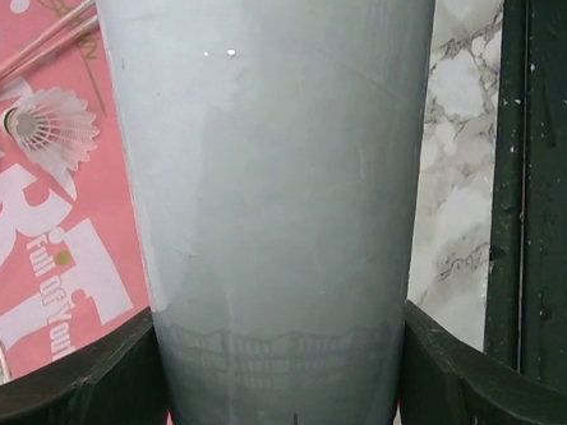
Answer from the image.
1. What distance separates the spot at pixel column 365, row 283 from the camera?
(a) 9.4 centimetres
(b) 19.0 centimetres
(a) 9.4 centimetres
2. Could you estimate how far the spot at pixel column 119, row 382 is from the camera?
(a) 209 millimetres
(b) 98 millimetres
(b) 98 millimetres
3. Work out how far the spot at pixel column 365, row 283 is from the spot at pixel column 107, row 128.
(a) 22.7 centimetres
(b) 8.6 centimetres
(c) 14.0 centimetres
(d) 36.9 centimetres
(d) 36.9 centimetres
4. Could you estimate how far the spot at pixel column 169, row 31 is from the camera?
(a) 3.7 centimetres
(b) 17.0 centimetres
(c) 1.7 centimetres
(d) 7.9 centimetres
(d) 7.9 centimetres
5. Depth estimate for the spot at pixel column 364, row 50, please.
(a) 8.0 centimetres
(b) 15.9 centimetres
(a) 8.0 centimetres
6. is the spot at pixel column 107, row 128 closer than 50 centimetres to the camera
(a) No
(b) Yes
(b) Yes
